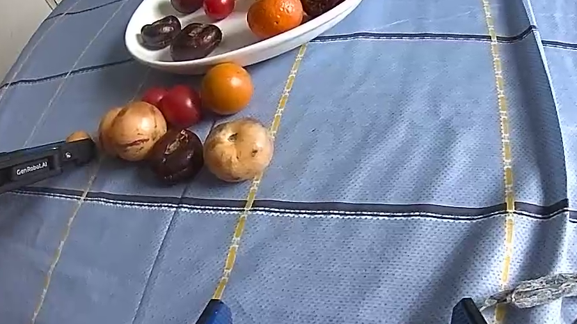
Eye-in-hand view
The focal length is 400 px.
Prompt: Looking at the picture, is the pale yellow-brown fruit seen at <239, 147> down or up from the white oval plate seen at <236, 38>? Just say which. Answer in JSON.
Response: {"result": "down"}

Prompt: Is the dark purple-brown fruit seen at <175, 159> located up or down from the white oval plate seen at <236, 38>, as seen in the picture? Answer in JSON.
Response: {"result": "down"}

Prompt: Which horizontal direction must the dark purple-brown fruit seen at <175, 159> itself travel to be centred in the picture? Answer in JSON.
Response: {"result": "right"}

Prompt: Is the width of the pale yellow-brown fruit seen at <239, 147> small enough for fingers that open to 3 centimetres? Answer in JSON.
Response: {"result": false}

